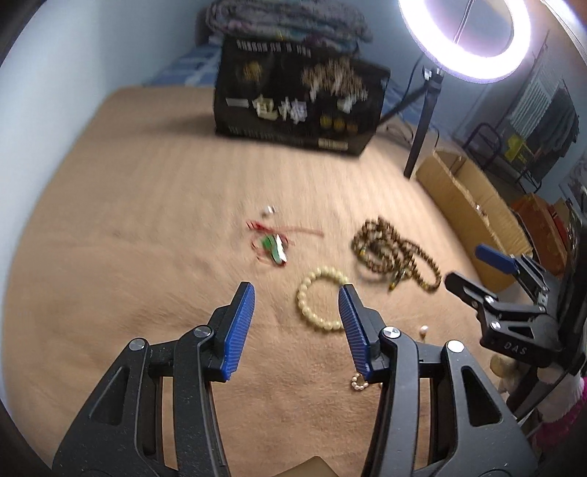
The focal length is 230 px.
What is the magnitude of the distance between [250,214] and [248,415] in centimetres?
18.9

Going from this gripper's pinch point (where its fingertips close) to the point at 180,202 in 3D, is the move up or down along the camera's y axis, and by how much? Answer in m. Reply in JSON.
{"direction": "up", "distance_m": 0.066}

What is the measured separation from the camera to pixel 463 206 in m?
0.268

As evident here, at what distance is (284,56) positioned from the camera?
0.225m

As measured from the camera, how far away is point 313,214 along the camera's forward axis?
0.819 ft

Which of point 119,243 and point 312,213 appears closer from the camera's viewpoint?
point 119,243

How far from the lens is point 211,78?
450mm

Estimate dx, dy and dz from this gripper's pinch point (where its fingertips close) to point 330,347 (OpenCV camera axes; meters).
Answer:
(0.031, 0.064, 0.043)

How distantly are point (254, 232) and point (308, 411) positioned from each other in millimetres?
172

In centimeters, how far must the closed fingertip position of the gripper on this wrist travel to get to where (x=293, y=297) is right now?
6.6

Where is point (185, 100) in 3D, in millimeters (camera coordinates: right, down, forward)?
(-204, -246, 336)

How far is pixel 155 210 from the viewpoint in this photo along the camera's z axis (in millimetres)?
205

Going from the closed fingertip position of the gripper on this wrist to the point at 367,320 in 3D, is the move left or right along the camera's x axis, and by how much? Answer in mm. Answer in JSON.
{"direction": "right", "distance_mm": 30}

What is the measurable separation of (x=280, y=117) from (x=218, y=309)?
0.269 metres

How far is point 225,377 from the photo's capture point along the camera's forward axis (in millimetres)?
65

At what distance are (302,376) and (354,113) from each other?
322mm

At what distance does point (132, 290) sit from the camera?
0.514 feet

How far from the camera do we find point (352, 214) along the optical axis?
0.264m

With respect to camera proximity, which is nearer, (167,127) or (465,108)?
(167,127)

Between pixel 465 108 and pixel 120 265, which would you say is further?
pixel 465 108

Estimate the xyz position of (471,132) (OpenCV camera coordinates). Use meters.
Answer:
(1.781, -1.002, 1.588)

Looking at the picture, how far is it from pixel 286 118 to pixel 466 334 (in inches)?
14.79

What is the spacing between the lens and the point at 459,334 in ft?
0.660

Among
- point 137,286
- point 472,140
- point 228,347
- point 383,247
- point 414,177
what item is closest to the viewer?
point 228,347

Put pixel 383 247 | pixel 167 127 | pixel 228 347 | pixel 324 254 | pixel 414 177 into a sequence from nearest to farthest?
pixel 228 347, pixel 324 254, pixel 383 247, pixel 167 127, pixel 414 177

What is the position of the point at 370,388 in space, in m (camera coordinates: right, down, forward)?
(0.068, 0.139, 0.157)

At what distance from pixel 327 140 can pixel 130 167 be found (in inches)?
10.88
